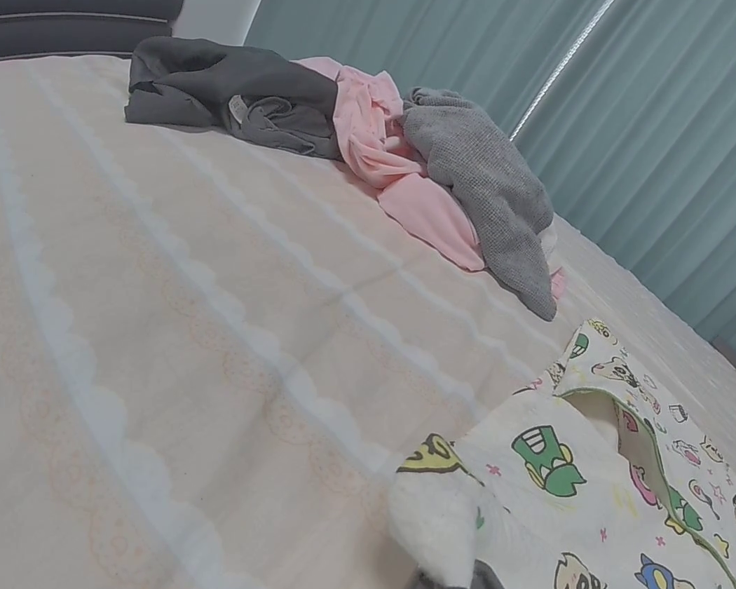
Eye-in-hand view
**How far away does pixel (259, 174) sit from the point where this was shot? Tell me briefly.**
33.8 centimetres, roughly.

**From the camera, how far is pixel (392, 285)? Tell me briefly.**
Depth: 27.2 centimetres.

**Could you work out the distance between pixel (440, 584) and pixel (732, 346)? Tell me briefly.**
About 190.9 centimetres, straight-line.

